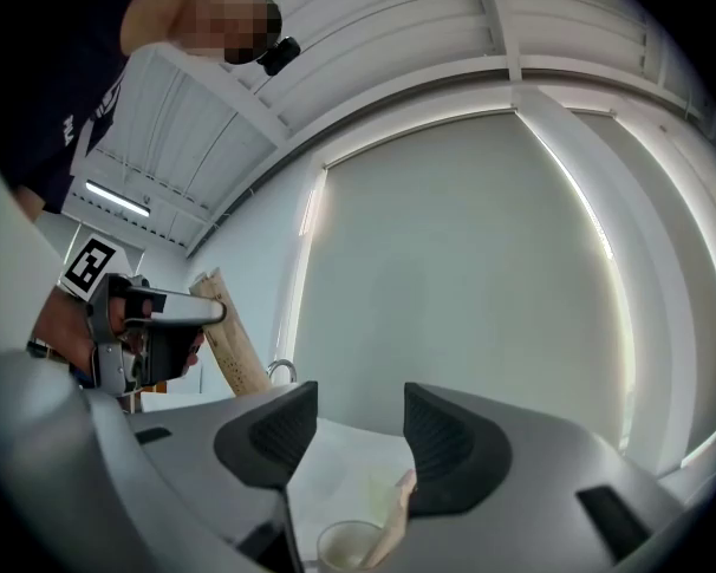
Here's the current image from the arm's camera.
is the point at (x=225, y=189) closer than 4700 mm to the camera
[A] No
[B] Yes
[B] Yes

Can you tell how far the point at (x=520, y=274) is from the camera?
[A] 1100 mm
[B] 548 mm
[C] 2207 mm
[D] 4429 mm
[B] 548 mm

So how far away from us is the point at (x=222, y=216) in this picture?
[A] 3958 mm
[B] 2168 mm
[B] 2168 mm

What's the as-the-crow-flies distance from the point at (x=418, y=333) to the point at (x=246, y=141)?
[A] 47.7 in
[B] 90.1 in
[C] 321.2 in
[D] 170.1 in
[B] 90.1 in

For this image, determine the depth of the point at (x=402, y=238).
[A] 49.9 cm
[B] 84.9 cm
[B] 84.9 cm

